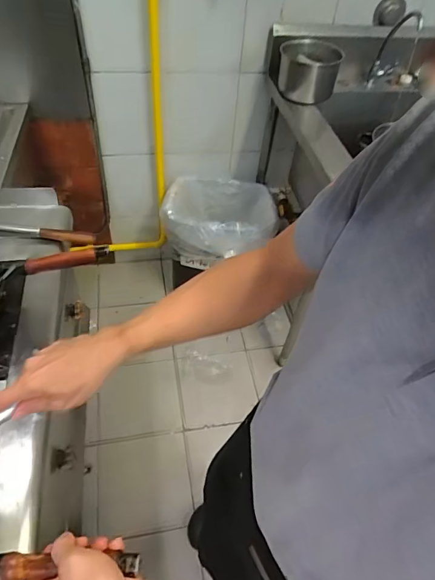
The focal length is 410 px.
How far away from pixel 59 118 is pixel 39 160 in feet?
0.64

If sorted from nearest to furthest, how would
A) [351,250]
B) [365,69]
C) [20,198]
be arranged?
[351,250] < [20,198] < [365,69]

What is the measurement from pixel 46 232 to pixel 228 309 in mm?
632

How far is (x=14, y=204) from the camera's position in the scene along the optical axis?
1024 millimetres

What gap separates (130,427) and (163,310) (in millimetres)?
1089

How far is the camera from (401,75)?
56.16 inches

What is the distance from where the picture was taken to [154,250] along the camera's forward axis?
1887mm

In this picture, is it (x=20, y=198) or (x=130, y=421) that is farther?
(x=130, y=421)

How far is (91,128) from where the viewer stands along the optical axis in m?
1.44

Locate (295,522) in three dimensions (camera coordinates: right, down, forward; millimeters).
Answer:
(75, 222, 389)

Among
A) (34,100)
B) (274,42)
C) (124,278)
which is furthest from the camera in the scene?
(124,278)

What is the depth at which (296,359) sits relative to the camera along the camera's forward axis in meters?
0.44

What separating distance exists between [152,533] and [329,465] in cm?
115.3

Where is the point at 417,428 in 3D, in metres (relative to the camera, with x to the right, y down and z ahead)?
(0.125, 0.087, 0.254)

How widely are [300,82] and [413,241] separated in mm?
1180

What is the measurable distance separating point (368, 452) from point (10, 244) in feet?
2.98

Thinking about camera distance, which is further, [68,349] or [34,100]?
[34,100]

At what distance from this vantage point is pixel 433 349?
0.801ft

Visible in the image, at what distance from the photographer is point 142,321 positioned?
468 mm

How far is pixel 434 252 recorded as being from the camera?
0.832 ft

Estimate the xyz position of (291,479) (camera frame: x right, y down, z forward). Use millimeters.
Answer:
(72, 184, 394)

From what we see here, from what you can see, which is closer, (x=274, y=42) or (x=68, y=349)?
(x=68, y=349)

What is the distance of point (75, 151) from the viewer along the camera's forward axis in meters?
1.49
